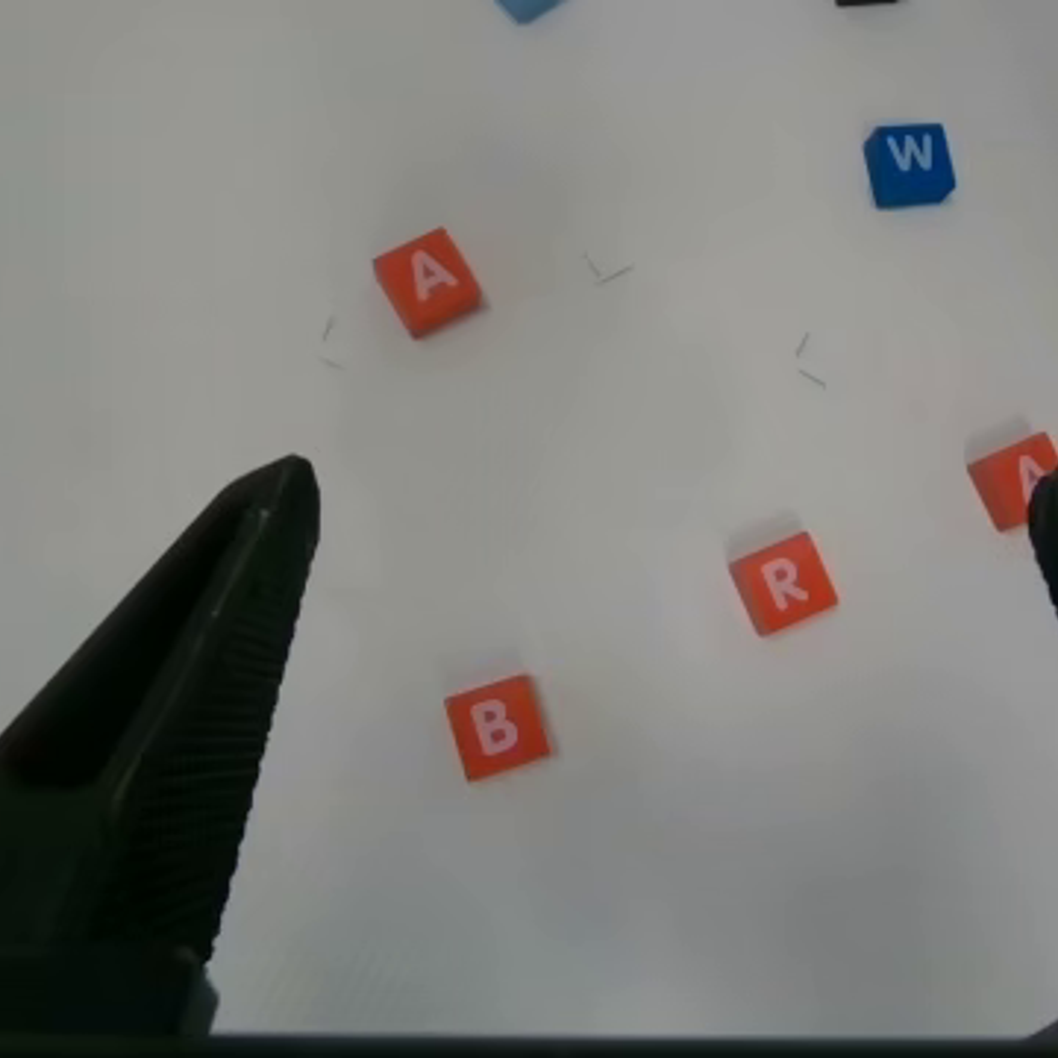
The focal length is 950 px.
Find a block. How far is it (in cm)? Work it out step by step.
Position in the image: (424, 277)
Opposite edges: (390, 303), (466, 263)
Size in pixels = √((466 − 390)² + (303 − 263)²) = 86 px
Actual size ≈ 3.1 cm
Distance = focal length × actual size ÷ size in pixels = 950 × 3.1 ÷ 86 = 34.2 cm
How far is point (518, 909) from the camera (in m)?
0.326
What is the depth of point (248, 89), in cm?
36.6
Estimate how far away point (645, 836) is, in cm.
33.7
